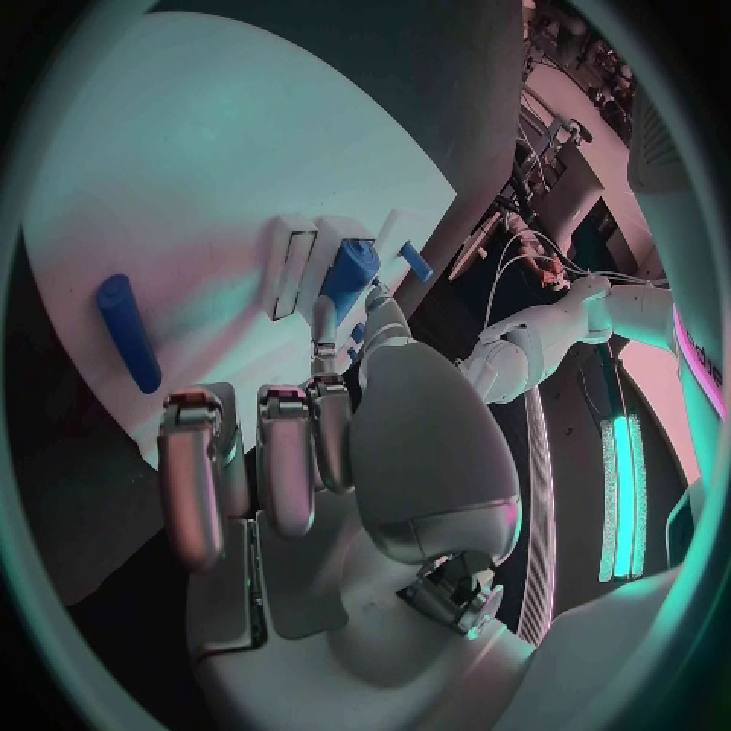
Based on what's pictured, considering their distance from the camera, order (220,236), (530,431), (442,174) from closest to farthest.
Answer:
(220,236), (442,174), (530,431)

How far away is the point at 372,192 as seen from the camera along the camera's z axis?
13.1 centimetres

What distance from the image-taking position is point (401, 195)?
159mm

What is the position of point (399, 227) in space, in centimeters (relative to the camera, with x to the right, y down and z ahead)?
(4.1, -11.4, 19.2)

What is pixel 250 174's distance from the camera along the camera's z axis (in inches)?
2.54

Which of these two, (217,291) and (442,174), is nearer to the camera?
(217,291)

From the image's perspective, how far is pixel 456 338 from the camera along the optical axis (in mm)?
1868

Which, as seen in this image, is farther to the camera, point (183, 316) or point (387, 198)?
point (387, 198)

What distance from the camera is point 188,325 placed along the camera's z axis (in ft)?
0.285

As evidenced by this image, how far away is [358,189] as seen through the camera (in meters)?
0.119

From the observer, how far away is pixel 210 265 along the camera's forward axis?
7.9cm

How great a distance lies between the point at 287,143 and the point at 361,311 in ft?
0.707

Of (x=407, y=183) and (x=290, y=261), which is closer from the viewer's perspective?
(x=290, y=261)

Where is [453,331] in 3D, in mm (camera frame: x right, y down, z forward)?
(923, -271, 1910)

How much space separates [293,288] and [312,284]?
0.013 meters

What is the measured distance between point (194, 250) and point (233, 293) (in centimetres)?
3.6

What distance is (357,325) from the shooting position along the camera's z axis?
11.82 inches

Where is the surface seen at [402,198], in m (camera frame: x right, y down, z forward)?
(0.039, -0.124, 0.164)

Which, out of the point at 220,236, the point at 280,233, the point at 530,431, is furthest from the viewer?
the point at 530,431

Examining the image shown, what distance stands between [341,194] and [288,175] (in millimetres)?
43

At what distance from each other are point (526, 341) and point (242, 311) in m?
0.390

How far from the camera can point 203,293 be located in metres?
0.084

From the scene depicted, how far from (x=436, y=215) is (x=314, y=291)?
0.744 ft
